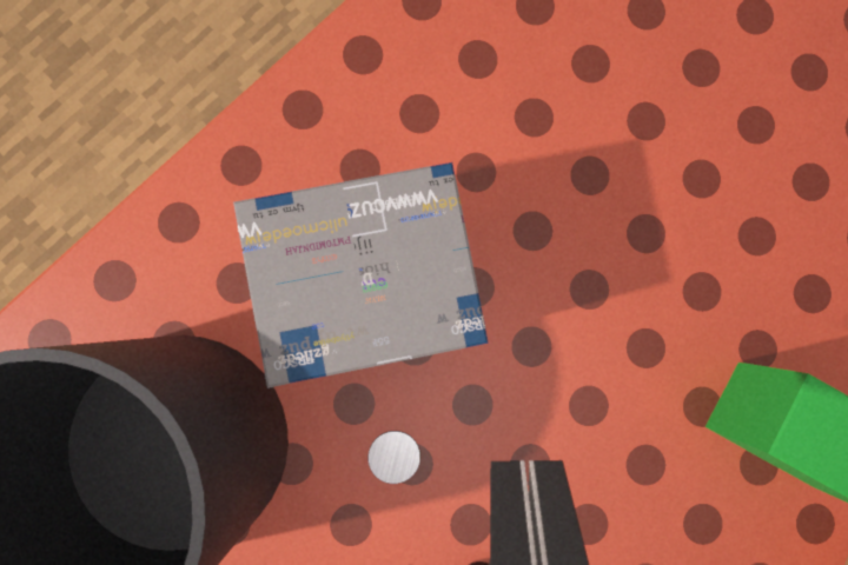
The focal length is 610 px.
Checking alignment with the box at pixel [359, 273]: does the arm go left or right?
left
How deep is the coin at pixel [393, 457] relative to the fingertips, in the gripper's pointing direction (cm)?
9.0 cm
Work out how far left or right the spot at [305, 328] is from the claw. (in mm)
left 59 mm
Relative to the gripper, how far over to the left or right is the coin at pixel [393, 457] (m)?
left 0.040 m
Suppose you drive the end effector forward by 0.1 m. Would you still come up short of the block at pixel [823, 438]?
no
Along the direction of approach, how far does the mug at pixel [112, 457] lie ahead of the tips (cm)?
8.4 cm
